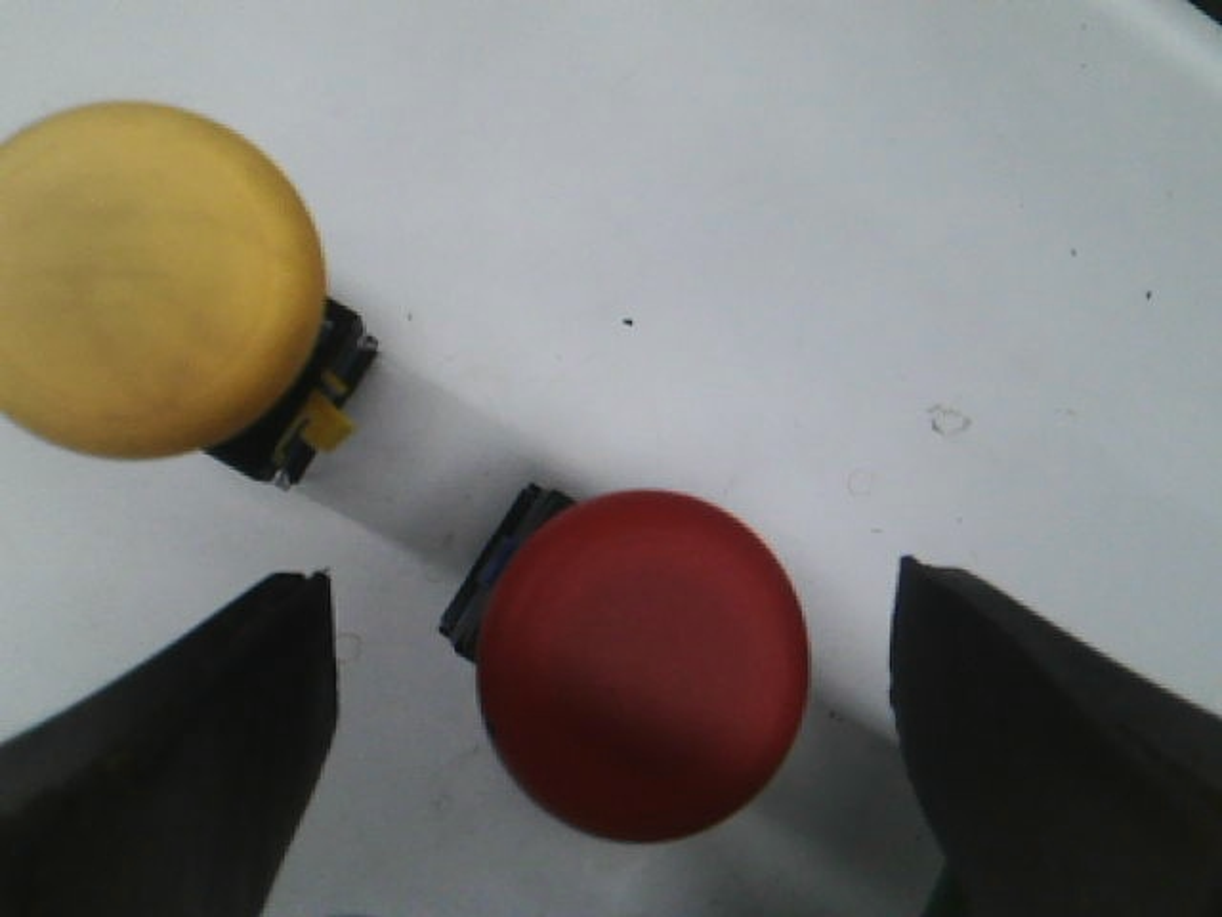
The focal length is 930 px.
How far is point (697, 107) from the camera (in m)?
0.195
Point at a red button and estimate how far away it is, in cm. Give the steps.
Pixel: (646, 658)
Endpoints: (643, 491), (643, 839)
Size in the image = 839 - 491 = 348 px
True size ≈ 3.8 cm
Depth = focal length × true size / size in the image = 930 × 3.8 / 348 = 10.2 cm
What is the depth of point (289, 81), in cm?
18.0
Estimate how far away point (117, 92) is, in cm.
17.4
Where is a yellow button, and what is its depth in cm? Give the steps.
Pixel: (163, 285)
Endpoints: (162, 106), (162, 453)
Size in the image = 453 - 106 = 347 px
True size ≈ 3.7 cm
Depth = focal length × true size / size in the image = 930 × 3.7 / 347 = 9.9 cm
